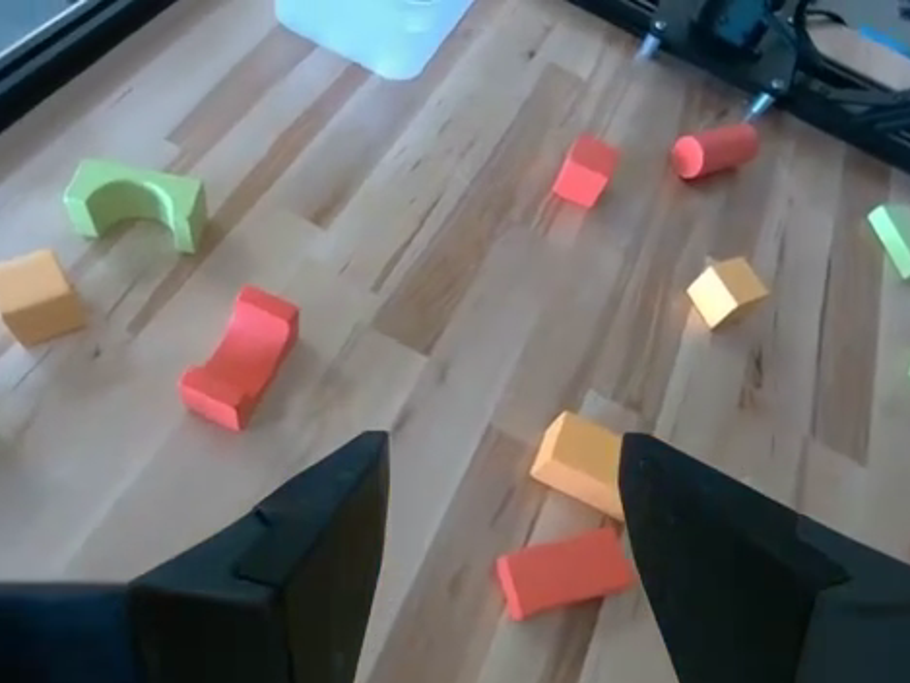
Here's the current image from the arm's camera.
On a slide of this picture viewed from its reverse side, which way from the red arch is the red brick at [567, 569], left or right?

Left.

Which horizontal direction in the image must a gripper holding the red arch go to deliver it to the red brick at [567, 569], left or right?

Right.

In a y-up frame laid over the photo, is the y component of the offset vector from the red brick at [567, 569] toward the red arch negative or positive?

Positive.

